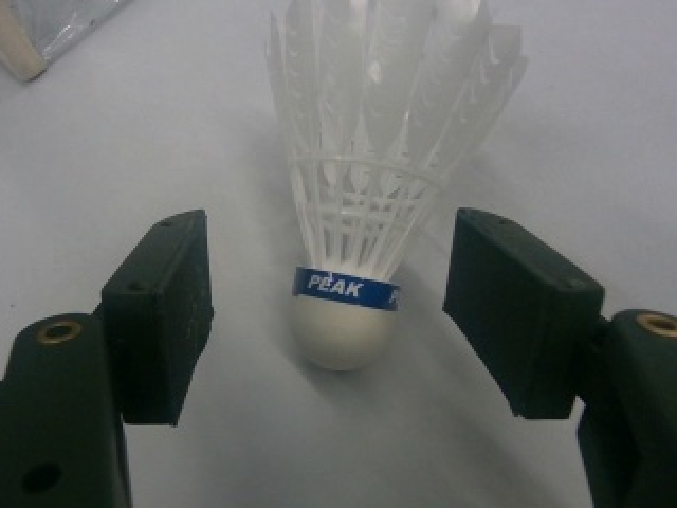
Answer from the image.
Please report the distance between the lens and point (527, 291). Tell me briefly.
Somewhere near 0.078 meters.
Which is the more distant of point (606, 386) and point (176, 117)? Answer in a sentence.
Point (176, 117) is the more distant one.
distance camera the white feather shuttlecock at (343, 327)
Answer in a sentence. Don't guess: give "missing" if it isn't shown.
It's roughly 0.102 meters from the lens.
